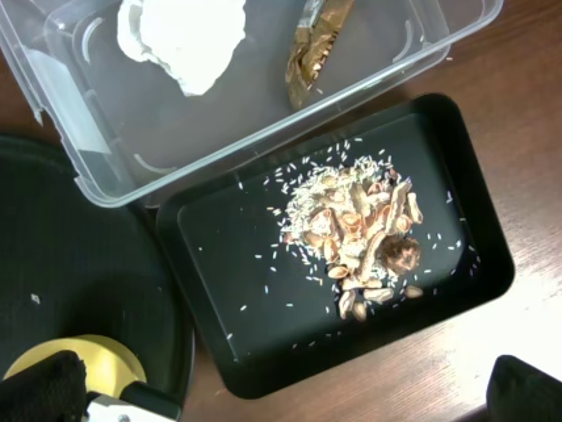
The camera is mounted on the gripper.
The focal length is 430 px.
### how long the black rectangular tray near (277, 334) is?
27.7cm

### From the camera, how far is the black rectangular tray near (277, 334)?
39.8cm

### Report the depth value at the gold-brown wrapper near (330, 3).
35.3cm

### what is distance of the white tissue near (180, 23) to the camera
31.3cm

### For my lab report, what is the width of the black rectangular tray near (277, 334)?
19.4cm

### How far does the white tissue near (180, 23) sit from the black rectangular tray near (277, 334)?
27.5cm

